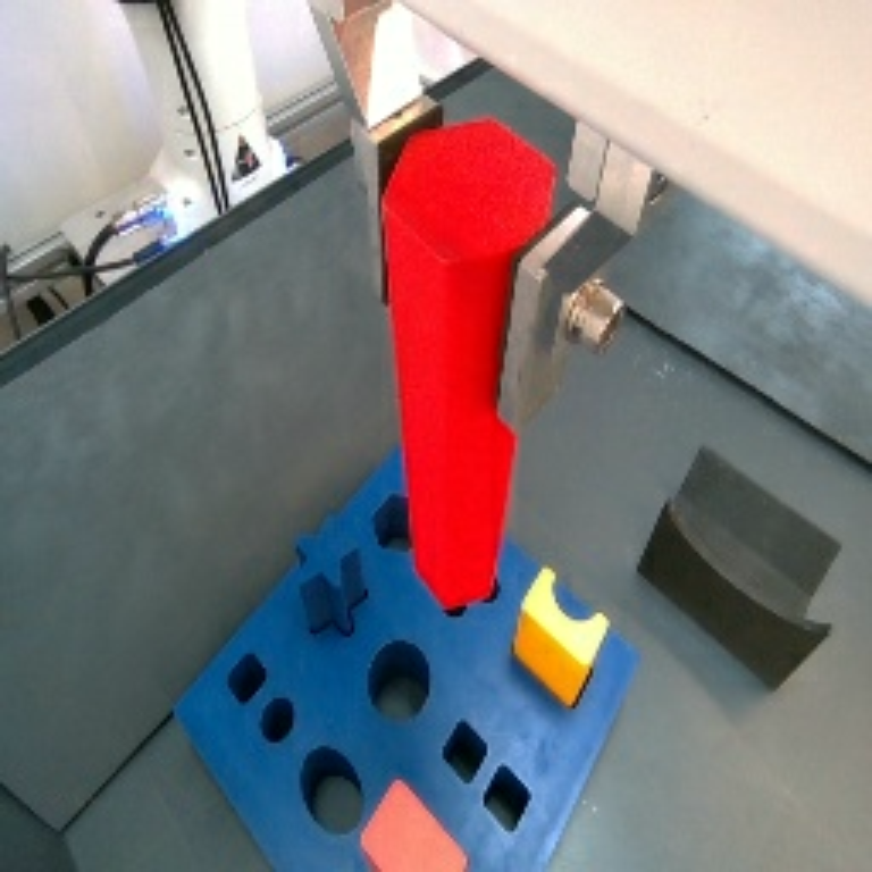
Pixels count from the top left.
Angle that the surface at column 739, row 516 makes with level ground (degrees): 50
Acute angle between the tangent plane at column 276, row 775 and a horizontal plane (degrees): 1
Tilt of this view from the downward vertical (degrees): 41
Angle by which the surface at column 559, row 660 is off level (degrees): 89
